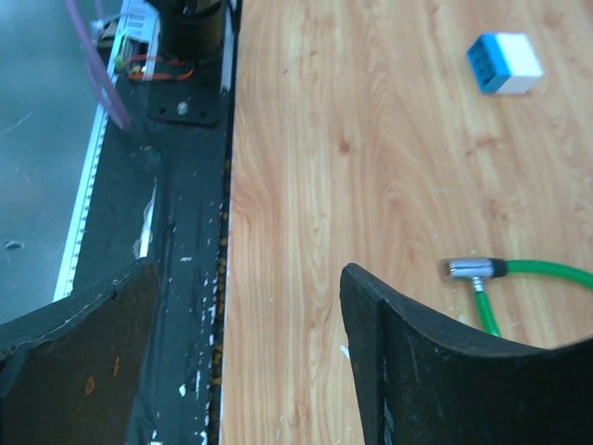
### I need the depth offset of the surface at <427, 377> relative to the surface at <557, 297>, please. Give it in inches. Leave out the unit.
-12.7

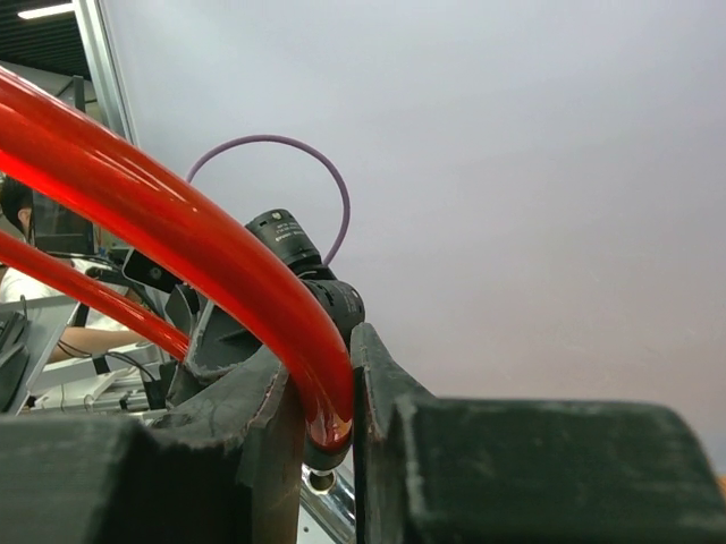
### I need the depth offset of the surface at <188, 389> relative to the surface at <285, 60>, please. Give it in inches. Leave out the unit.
-17.8

